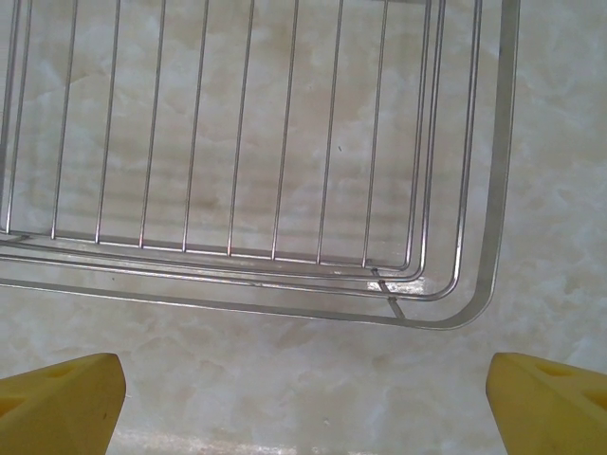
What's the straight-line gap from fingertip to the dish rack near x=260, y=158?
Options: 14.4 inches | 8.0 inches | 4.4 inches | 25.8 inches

8.0 inches

